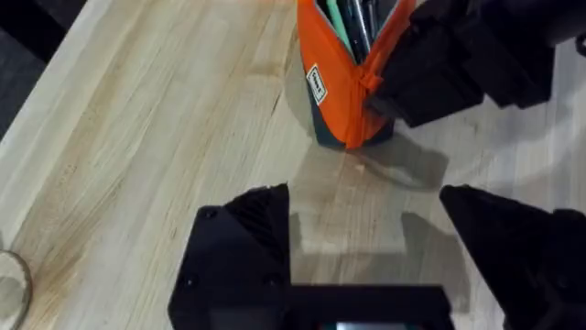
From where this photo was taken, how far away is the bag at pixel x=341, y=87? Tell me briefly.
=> Maybe 29.1 cm.
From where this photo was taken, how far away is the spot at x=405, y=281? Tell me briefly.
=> Maybe 29.9 cm.
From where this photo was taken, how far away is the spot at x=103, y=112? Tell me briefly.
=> Maybe 40.2 cm.
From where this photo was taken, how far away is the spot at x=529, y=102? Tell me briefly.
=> Maybe 17.2 cm.
